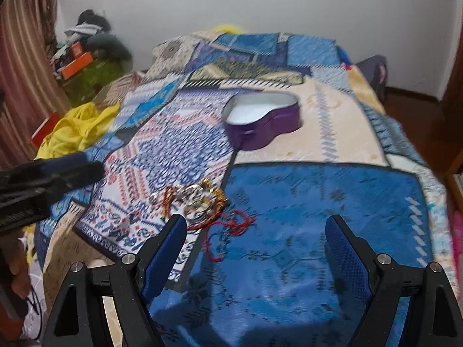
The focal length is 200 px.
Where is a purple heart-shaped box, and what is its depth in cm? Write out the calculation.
Location: (262, 122)
Edge pixels: (223, 127), (300, 111)
Apparent size = √((300 − 223)² + (127 − 111)²) = 79 px
Real size ≈ 9.3 cm
Distance = focal length × real size / apparent size = 200 × 9.3 / 79 = 23.5 cm
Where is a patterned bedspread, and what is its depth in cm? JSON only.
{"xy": [309, 210], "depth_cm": 15.5}
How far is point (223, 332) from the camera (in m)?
0.091
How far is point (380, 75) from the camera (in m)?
1.099
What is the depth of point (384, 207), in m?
0.143
